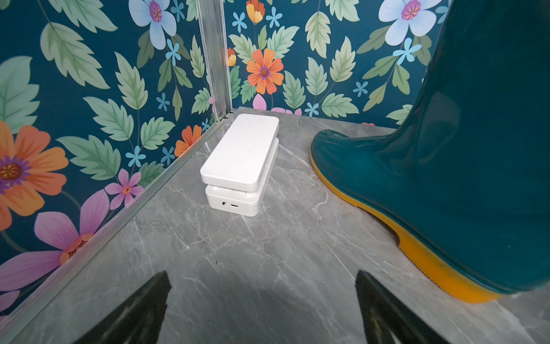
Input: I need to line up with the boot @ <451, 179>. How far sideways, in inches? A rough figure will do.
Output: 6 inches right
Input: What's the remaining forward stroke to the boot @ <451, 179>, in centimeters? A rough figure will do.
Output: roughly 7 centimeters
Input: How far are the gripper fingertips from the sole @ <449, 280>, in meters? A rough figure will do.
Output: roughly 0.18 meters
